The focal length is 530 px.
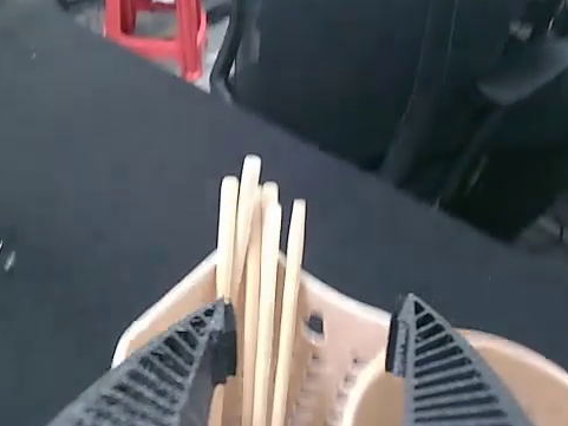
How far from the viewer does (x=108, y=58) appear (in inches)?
20.67

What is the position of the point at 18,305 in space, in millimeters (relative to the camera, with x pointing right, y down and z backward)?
(-168, 58, -337)

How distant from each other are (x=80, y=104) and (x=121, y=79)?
4.9 centimetres

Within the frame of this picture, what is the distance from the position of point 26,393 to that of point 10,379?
0.047ft

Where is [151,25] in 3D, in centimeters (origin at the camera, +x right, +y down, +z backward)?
(-43.2, -61.3, -175.7)

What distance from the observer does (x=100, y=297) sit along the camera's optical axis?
346 millimetres

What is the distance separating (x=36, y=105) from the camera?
469 mm

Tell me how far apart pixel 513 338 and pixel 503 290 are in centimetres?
3.7

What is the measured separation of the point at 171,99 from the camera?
0.491 meters

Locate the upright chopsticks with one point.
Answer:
(259,299)

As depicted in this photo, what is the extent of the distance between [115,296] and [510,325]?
263 mm

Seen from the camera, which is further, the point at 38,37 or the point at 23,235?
the point at 38,37

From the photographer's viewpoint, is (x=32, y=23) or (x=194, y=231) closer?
(x=194, y=231)

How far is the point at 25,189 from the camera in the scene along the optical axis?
0.403m

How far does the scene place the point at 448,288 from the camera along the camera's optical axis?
0.378 meters

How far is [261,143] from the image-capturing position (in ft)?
1.520

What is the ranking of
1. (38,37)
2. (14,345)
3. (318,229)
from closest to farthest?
(14,345) < (318,229) < (38,37)

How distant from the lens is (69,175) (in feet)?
1.365
